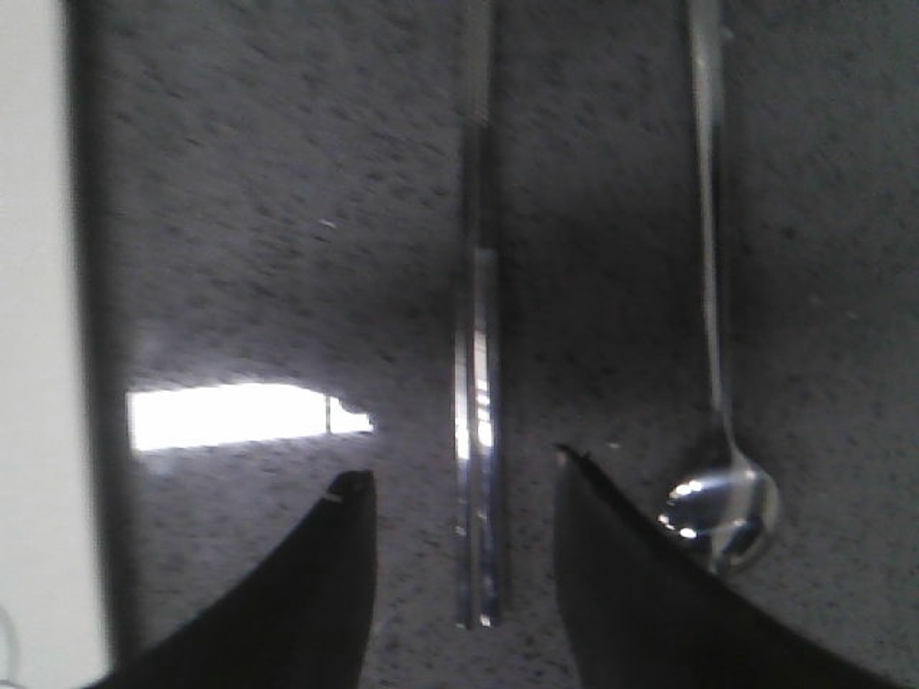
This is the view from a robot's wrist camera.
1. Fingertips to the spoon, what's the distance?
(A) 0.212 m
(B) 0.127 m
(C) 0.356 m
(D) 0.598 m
(B)
